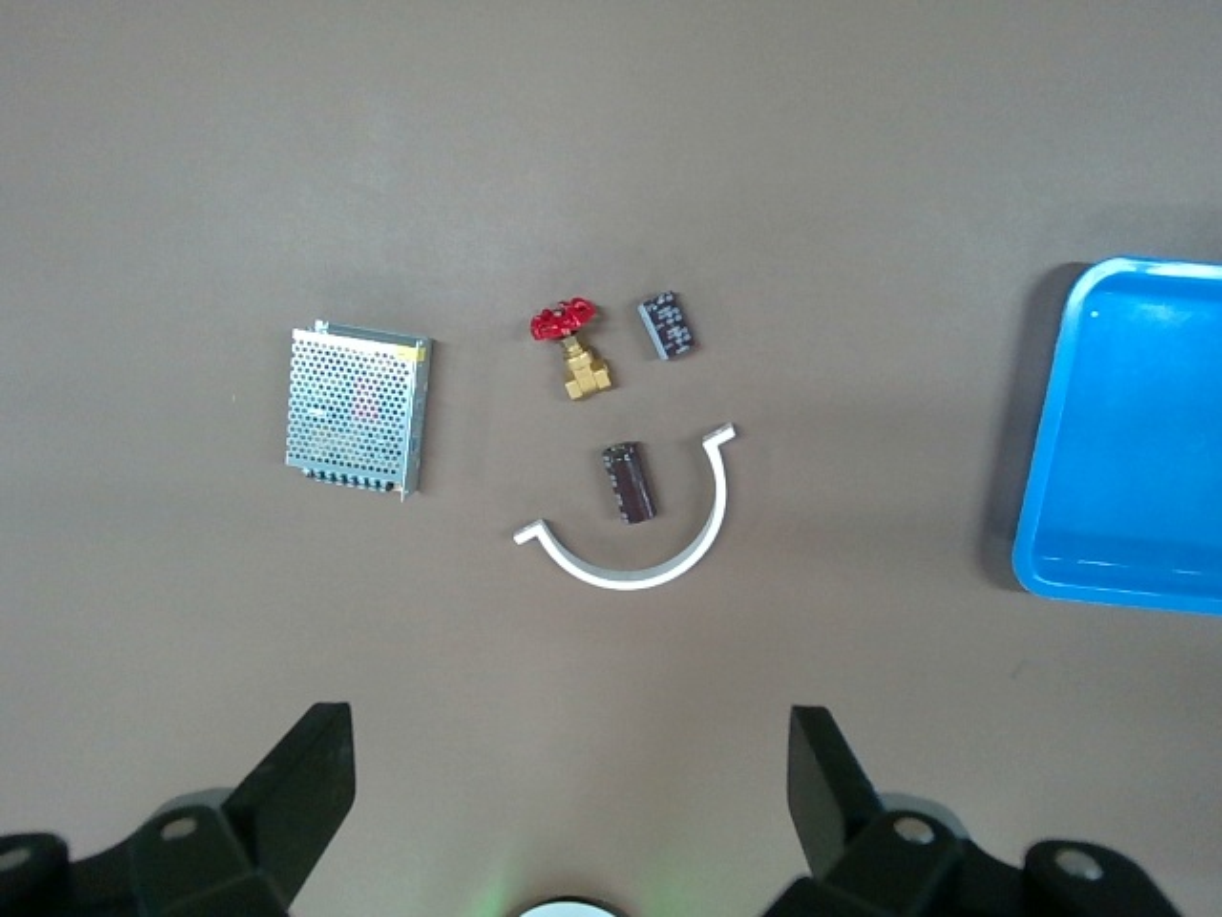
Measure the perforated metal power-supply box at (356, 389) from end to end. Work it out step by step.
True size ≈ 12.5 cm
Edges: (347, 484), (363, 328)
Apparent size = √((363 − 347)² + (484 − 328)²) = 157 px
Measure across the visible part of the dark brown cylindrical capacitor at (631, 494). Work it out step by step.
True size ≈ 6.6 cm
Edges: (618, 443), (639, 522)
Apparent size = √((639 − 618)² + (522 − 443)²) = 82 px
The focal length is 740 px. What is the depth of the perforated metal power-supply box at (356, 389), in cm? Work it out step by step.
Distance from the camera = focal length × true size / apparent size = 740 × 12.5 / 157 = 58.9 cm
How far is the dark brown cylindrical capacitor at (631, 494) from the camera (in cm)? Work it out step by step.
Distance from the camera = focal length × true size / apparent size = 740 × 6.6 / 82 = 59.6 cm
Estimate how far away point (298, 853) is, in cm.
12.7
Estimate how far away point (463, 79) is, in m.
0.56
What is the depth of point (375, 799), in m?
0.69
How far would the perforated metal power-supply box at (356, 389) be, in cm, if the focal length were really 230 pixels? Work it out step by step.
Distance from the camera = focal length × true size / apparent size = 230 × 12.5 / 157 = 18.3 cm
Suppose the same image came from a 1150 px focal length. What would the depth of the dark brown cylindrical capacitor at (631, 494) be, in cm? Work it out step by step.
Distance from the camera = focal length × true size / apparent size = 1150 × 6.6 / 82 = 92.6 cm
